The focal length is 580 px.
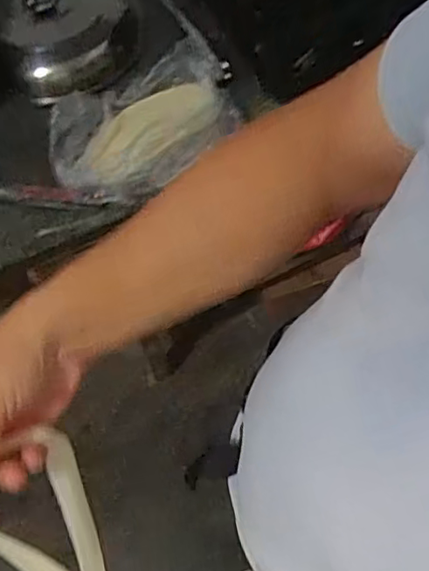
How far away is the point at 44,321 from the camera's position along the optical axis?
1.204ft

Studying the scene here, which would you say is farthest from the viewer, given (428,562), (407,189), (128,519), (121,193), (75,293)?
(128,519)

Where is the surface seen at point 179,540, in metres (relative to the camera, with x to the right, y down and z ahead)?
(-0.082, 0.599, 1.288)

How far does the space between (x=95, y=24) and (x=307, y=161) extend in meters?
0.792

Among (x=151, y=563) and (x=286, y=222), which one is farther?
(x=151, y=563)

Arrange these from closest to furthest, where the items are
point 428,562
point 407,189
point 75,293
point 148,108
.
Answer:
1. point 428,562
2. point 407,189
3. point 75,293
4. point 148,108

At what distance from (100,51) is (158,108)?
0.440 feet

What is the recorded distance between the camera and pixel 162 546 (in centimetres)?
126.4

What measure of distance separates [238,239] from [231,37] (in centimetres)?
74.1

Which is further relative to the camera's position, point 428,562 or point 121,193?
point 121,193

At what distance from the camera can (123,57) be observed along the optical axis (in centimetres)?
95.1

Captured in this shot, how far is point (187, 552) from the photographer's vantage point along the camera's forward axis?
128.6 centimetres

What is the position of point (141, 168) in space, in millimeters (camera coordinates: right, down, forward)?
(-101, -158, 855)

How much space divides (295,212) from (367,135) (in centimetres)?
6.2

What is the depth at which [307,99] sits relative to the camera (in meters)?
0.395

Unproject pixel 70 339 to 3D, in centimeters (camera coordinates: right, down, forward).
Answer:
(-9.2, 3.6, 37.1)

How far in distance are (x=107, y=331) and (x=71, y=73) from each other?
703 millimetres

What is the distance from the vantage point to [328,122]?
1.239ft

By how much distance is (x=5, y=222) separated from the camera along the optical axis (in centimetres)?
85.1

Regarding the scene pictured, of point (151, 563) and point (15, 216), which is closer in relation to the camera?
point (15, 216)

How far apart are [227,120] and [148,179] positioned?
5.87 inches

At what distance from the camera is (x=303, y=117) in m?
0.385

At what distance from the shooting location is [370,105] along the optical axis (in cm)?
36.9
